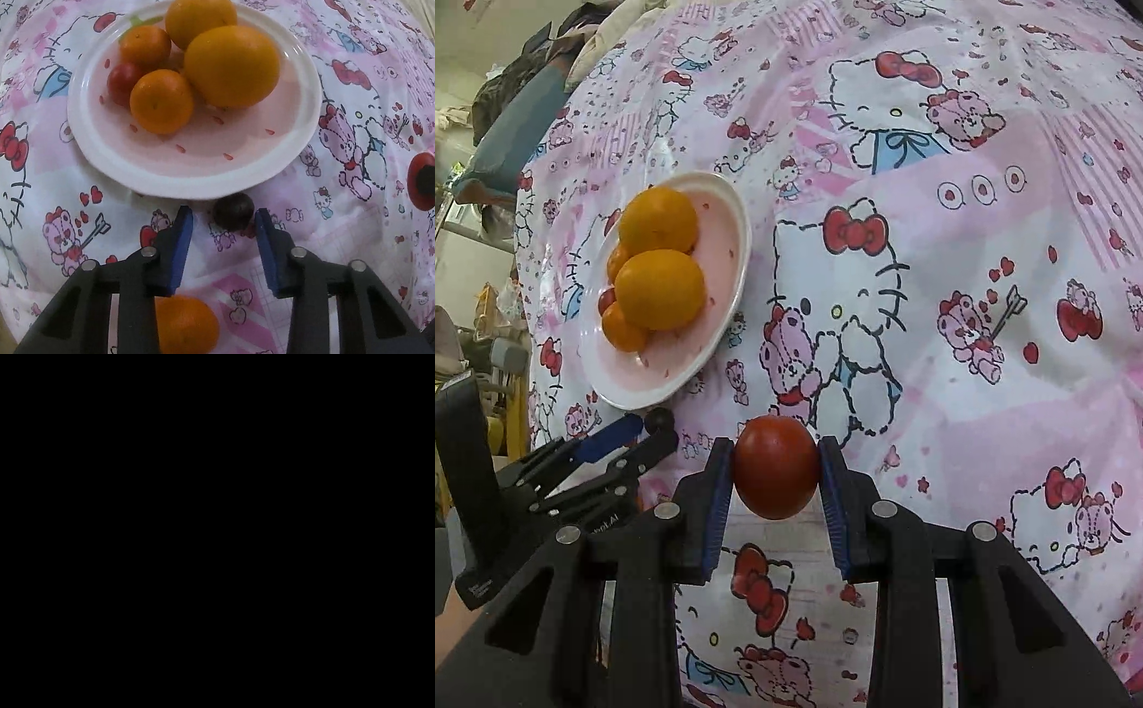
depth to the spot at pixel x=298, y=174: 142mm
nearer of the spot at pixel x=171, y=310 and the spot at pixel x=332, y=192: the spot at pixel x=171, y=310
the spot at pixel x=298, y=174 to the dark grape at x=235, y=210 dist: 57mm
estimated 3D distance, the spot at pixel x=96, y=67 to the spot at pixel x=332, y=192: 217mm
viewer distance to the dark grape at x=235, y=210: 122mm
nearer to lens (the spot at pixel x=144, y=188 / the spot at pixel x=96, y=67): the spot at pixel x=144, y=188
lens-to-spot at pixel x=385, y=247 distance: 126mm
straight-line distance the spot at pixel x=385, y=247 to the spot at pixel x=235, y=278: 132mm
